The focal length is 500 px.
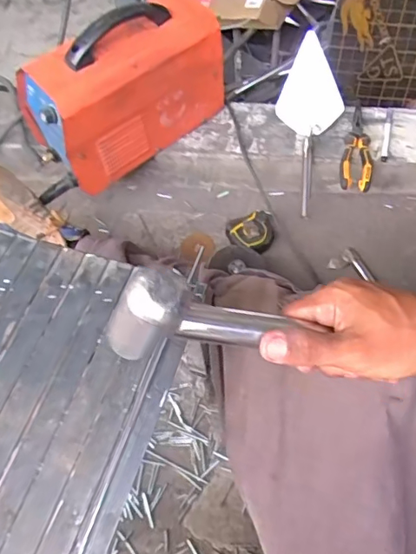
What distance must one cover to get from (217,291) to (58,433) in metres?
0.27

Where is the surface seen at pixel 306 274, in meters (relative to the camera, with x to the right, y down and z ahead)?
(0.176, -0.005, 0.893)

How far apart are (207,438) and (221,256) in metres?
0.29

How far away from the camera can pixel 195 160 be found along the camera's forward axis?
946 mm

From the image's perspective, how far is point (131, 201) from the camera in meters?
1.01

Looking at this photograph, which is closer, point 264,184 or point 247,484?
point 247,484

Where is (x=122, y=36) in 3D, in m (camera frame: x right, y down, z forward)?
(-0.131, -0.373, 0.774)

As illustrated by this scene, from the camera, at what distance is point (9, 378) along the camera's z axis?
1.461 feet

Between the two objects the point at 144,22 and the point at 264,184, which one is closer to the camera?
the point at 144,22

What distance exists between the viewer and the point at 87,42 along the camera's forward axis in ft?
2.46

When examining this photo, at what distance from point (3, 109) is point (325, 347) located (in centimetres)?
93.0

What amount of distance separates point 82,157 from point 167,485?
524 millimetres

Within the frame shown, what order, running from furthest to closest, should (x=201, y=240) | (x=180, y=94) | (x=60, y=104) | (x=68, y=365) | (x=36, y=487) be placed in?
(x=201, y=240), (x=180, y=94), (x=60, y=104), (x=68, y=365), (x=36, y=487)

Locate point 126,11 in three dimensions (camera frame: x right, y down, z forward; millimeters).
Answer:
(-124, -406, 762)

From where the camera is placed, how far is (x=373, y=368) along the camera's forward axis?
0.33 meters

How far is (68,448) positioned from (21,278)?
0.554 feet

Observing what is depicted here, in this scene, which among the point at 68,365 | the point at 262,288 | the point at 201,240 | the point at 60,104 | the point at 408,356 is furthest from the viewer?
the point at 201,240

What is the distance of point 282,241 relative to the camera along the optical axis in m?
0.94

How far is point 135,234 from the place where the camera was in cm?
97.8

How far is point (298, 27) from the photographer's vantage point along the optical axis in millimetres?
1505

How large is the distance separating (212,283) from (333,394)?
25.2cm

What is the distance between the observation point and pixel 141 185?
1.01 meters
